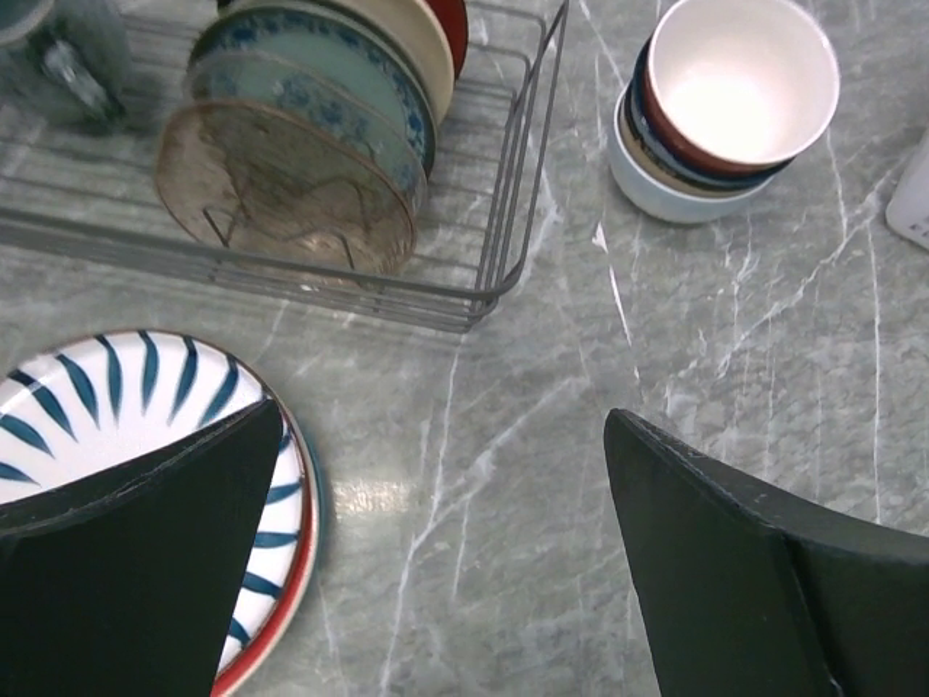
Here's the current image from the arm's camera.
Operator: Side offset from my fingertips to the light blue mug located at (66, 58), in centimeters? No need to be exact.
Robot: Best guess: 23 centimeters left.
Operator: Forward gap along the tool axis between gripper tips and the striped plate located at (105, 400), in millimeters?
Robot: Estimated 101 millimeters.
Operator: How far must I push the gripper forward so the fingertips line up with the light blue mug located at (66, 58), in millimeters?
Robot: 263 millimeters along the approach axis.
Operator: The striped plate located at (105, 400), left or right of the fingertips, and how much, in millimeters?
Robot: Approximately 202 millimeters left.
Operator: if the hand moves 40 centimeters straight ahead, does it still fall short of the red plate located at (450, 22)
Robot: nope
